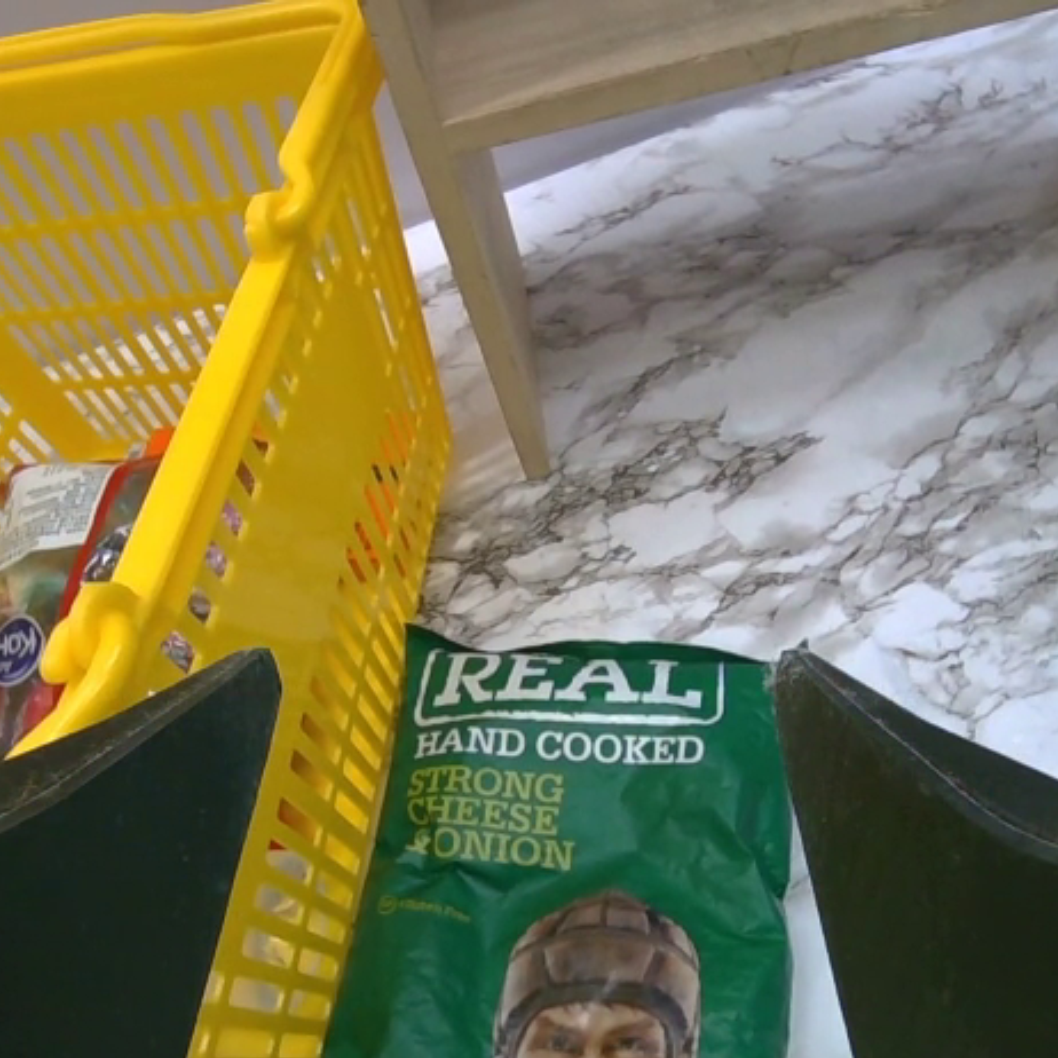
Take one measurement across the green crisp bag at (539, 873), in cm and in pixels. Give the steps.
Actual size ~ 16.3 cm
Opposite edges: (372, 864), (783, 888)
Apparent size = sqrt((783 - 372)**2 + (888 - 864)**2) = 412 px
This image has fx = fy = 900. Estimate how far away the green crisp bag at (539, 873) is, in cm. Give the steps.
Distance = focal length * actual size / apparent size = 900 * 16.3 / 412 = 35.6 cm
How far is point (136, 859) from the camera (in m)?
0.102
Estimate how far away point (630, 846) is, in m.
0.351
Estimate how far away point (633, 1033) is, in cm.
29.7
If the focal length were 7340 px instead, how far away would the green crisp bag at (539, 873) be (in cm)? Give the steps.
Distance = focal length * actual size / apparent size = 7340 * 16.3 / 412 = 290.4 cm
